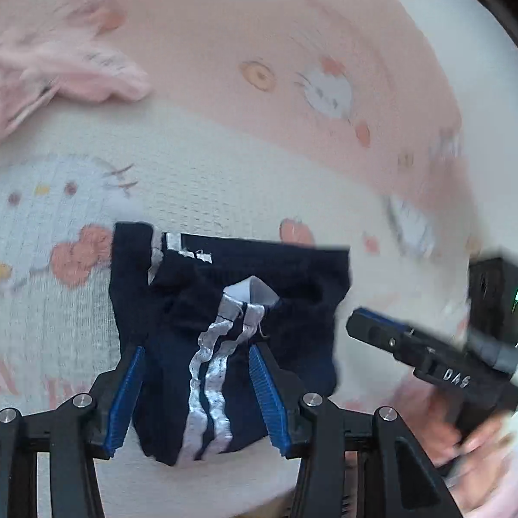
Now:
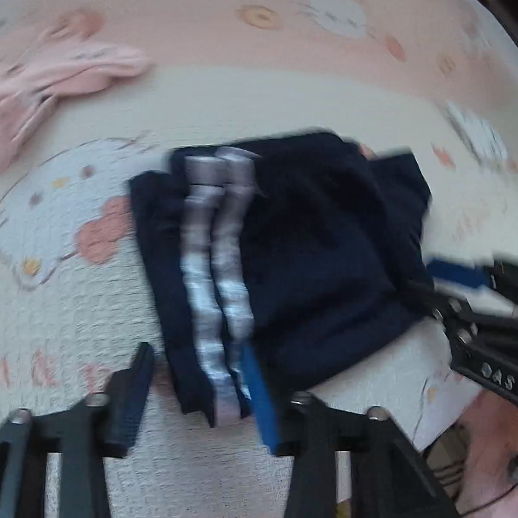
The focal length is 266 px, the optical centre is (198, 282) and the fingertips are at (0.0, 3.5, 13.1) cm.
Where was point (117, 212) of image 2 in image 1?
[93, 240]
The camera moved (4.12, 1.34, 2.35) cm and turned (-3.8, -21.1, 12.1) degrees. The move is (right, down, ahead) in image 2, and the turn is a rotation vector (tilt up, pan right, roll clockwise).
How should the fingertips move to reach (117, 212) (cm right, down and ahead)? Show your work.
Same point in image 1: (93, 240)
Lens distortion: small
Corrected for the turn = (93, 240) rotated by (3.8, 21.1, -12.1) degrees = (187, 237)
Disparity in x = 187 - 117 = 70 px
Pixels from centre = 187 - 198 = -11 px
Depth = (focal length * move right - pixels from centre * move ahead) / disparity = (266 * 4.12 - (-11) * 2.35) / 70 = (1095.92 - (-25.85)) / 70 = 1121.77 / 70 = 16.0 cm
Right of the camera: about -5.2 cm
Down from the camera: about -4.5 cm
From the fingertips = (right, down, depth) - fingertips = (-5.2, -4.5, 16.0) - (0.0, 3.5, 13.1) = (-5.2, -8.0, 2.9) cm
Between the fingers? no
